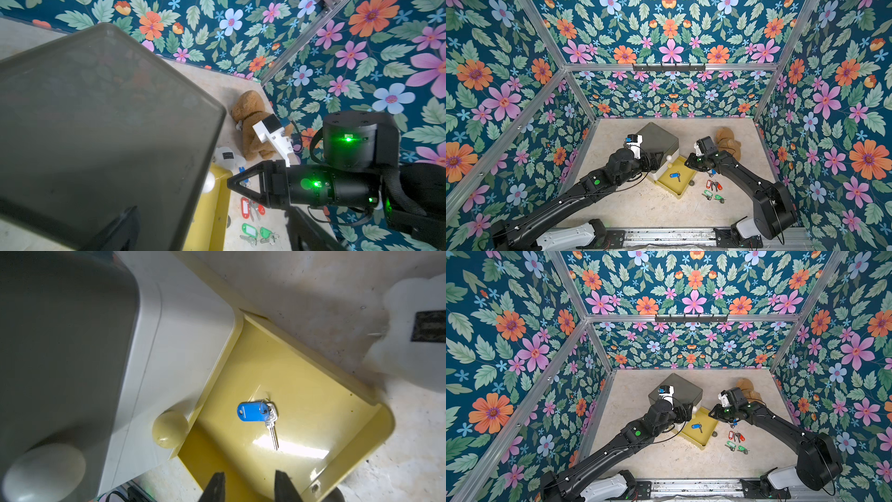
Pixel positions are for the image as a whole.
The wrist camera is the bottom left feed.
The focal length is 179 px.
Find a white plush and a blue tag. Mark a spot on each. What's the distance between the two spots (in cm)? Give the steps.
White plush: pixel (436, 335), depth ≈ 10.4 cm
Blue tag: pixel (253, 412), depth ≈ 22.7 cm
Offset in the image plane ≈ 11.8 cm
Depth offset = 22.7 − 10.4 = 12.3 cm
Total distance = √(offset in the image plane² + depth offset²) = √(11.8² + 12.3²) = 17.0 cm
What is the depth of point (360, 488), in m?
0.17
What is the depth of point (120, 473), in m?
0.17
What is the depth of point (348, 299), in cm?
16.1
